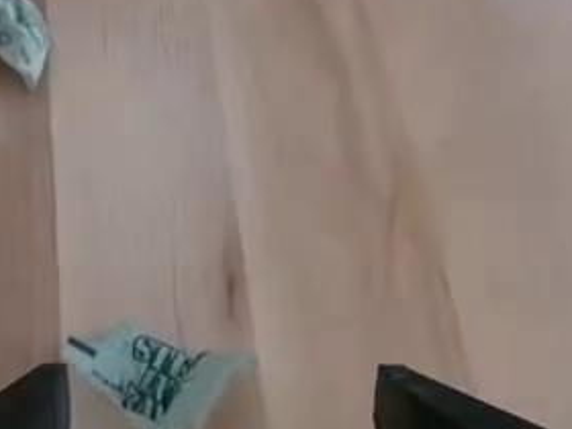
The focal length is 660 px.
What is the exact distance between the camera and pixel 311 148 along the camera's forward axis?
167mm

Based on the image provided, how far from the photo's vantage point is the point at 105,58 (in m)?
0.18

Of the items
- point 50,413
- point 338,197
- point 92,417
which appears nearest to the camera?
point 50,413

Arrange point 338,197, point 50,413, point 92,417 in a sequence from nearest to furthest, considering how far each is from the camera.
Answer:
point 50,413
point 92,417
point 338,197

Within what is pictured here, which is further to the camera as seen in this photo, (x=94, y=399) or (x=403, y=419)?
(x=94, y=399)

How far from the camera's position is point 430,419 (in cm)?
8.9

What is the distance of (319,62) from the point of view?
176 mm

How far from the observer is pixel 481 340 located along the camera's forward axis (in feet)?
0.49

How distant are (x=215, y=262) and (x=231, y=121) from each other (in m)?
0.04

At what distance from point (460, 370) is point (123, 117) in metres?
0.10

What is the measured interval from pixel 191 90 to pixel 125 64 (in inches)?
0.78

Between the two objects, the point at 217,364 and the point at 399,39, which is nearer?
the point at 217,364

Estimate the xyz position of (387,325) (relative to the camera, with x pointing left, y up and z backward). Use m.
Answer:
(-0.022, -0.025, -0.150)

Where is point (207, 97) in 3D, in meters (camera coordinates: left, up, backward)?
(0.021, 0.030, -0.172)

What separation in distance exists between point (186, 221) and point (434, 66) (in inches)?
2.86

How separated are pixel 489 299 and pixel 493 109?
47 millimetres

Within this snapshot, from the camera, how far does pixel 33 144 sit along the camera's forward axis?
0.17m

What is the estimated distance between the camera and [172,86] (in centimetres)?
17.3

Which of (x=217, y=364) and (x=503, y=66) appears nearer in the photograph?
(x=217, y=364)

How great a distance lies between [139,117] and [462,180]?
0.08m

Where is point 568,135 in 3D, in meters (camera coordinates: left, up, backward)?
(-0.064, 0.018, -0.169)

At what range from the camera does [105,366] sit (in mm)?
144

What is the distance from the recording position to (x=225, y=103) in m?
0.17
